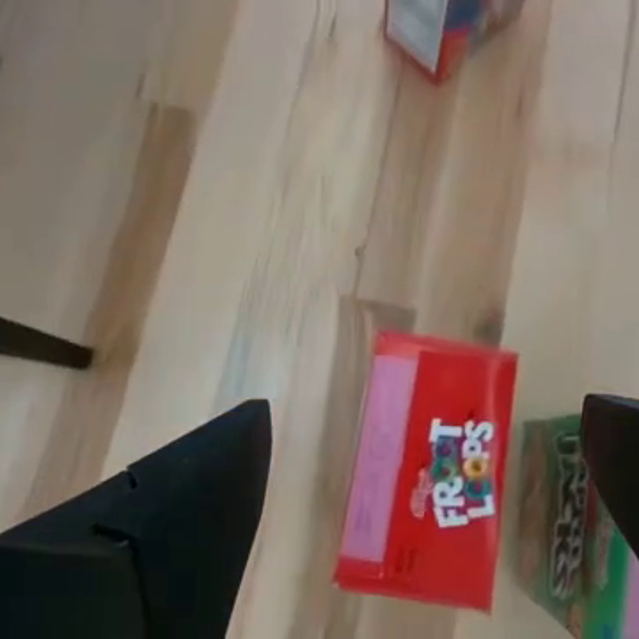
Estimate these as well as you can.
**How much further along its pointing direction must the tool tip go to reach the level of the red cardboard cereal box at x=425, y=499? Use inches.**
The red cardboard cereal box at x=425, y=499: 1.3 in.

